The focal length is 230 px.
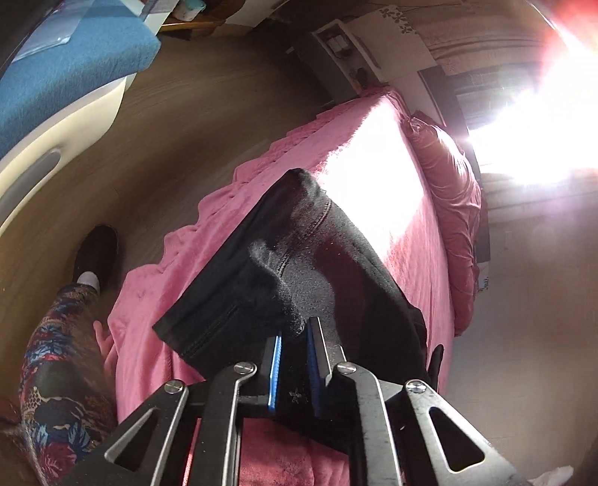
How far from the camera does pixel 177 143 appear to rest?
0.596 meters

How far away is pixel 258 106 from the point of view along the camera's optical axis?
0.890 metres

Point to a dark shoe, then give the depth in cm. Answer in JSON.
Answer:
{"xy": [97, 250], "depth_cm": 36.3}

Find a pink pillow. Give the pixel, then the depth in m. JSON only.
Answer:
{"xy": [449, 179], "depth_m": 0.927}

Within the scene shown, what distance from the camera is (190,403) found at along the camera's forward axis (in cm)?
5.7

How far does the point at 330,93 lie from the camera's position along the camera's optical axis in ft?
4.052

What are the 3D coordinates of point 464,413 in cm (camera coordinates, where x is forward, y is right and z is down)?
(131.5, 162.4, 158.1)

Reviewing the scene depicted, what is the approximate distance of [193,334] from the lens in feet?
0.394

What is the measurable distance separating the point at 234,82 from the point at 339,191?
2.874 ft

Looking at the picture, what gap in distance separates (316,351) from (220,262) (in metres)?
0.098

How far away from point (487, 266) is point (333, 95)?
230.0cm

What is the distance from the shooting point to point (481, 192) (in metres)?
1.454

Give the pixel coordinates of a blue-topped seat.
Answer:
[55,75]

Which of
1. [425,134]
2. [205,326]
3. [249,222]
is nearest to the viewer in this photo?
[205,326]

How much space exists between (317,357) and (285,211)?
0.129 metres

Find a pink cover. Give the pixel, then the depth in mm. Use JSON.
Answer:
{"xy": [374, 149], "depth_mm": 457}

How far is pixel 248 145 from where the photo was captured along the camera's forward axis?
0.812 m

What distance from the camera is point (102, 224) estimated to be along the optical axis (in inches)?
16.24

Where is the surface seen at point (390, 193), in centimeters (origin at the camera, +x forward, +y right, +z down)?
(44.8, 19.0, -10.5)

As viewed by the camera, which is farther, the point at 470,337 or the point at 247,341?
the point at 470,337

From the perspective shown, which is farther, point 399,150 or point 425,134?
point 425,134
